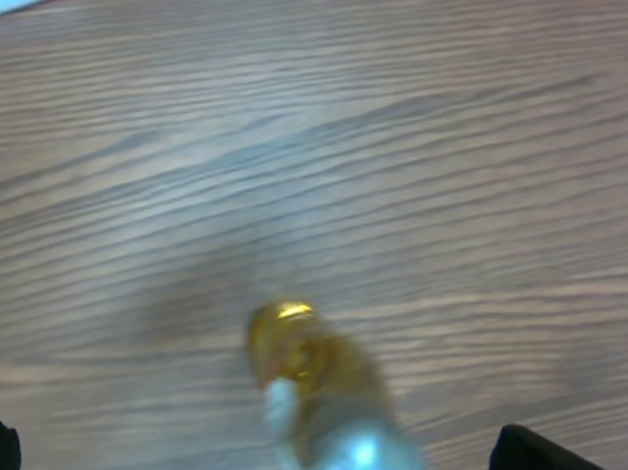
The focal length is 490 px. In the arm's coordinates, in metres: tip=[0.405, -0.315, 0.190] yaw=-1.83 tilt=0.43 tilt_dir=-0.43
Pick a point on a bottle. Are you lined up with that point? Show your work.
Bottle: at (354, 455)
Spot straight below the gripper: (221, 319)
Error right in the image ≈ 0.032 m
Error up in the image ≈ -0.015 m
Image right, in the arm's axes = (cos(yaw), sin(yaw)) = (cos(-1.83), sin(-1.83)) = (-0.256, -0.967)
Image up, in the arm's axes = (-sin(yaw), cos(yaw)) = (0.967, -0.256)
Move = error right × image right + error up × image up = 0.032 × (-0.256, -0.967) + (-0.015) × (0.967, -0.256) = (-0.023, -0.027) m
Goal = tip + move = (0.405, -0.315) + (-0.023, -0.027) = (0.382, -0.342) m
Distance to move = √((-0.023)² + (-0.027)²) = 0.035 m
Lined up (within 0.02 m)? 0.035 ≥ 0.02, so no
